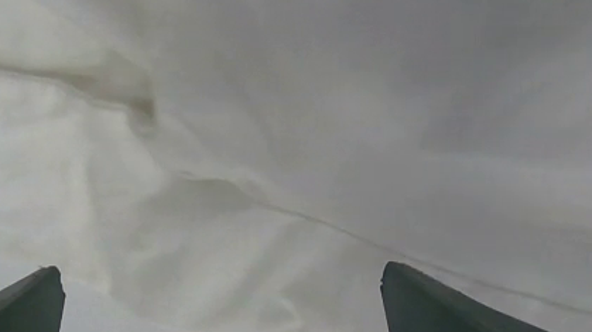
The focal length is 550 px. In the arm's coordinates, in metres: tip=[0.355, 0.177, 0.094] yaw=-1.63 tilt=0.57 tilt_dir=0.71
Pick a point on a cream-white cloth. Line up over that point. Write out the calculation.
Cream-white cloth: at (216, 92)
Going straight down, the gripper lands at: (297, 182)
Gap right in the picture ≈ -0.032 m
Gap up in the picture ≈ 0.030 m
Picture right, in the arm's axes = (cos(yaw), sin(yaw)) = (cos(-1.63), sin(-1.63)) = (-0.059, -0.998)
Picture up, in the arm's axes = (-sin(yaw), cos(yaw)) = (0.998, -0.059)
Move = gap right * picture right + gap up * picture up = -0.032 * (-0.059, -0.998) + 0.030 * (0.998, -0.059) = (0.032, 0.030) m
New position = tip + move = (0.355, 0.177) + (0.032, 0.030) = (0.387, 0.207) m
Length of the move = sqrt(0.032^2 + 0.030^2) = 0.044 m
Lined up already (within 0.02 m)? 0.044 >= 0.02, so no
